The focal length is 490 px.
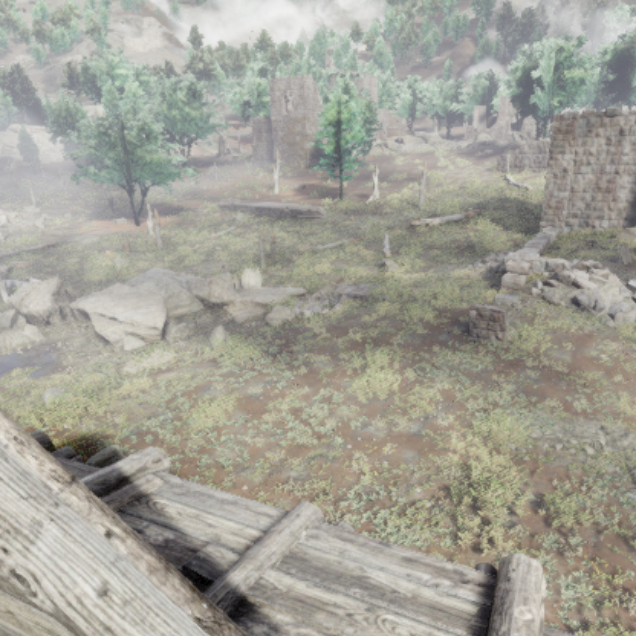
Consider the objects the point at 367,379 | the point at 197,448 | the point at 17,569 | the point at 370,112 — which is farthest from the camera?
the point at 370,112

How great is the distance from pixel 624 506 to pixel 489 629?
8.85 metres

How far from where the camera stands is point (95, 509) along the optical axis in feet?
7.29

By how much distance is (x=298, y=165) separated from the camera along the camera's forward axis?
71.2 m

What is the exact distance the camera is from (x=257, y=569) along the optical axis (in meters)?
4.05

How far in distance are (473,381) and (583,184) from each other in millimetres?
18545

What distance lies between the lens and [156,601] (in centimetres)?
200

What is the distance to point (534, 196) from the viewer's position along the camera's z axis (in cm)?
3766

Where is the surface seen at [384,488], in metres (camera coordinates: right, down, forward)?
(1.60, 4.06, 11.19)

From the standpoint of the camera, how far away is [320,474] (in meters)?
11.7

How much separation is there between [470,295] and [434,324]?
3.05 m

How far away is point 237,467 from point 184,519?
7.53m

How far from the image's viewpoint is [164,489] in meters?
5.54

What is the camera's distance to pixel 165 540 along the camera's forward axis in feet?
15.0

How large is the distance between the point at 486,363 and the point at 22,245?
141 ft

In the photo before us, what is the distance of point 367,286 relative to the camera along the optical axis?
23142 mm

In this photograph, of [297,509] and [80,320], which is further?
[80,320]

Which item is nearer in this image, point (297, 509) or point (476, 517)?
point (297, 509)

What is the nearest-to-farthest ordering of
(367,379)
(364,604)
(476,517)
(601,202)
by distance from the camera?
1. (364,604)
2. (476,517)
3. (367,379)
4. (601,202)

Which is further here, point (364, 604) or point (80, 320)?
point (80, 320)

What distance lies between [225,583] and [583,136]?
98.1 ft

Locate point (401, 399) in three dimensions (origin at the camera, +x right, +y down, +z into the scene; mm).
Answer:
(2549, 2492, 14405)

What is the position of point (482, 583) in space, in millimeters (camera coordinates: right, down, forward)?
(1456, 2343, 4018)
